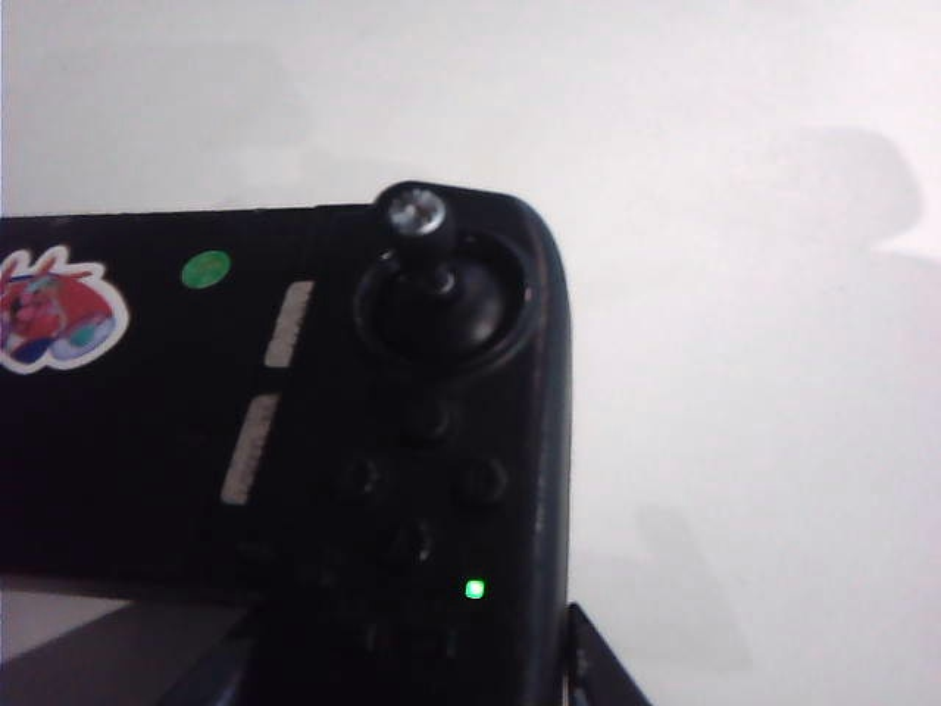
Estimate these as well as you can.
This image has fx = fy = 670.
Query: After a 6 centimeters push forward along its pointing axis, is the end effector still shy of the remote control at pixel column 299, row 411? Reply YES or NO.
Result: NO.
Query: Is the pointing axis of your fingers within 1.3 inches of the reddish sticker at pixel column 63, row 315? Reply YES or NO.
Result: NO.
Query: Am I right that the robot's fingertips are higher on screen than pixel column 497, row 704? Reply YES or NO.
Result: YES.
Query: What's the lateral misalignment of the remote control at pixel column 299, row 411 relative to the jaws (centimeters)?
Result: Left: 2.2 centimeters.
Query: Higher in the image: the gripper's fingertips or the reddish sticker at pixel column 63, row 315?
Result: The reddish sticker at pixel column 63, row 315.
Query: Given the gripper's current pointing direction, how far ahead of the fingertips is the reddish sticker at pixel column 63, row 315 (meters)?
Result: 0.055 meters.
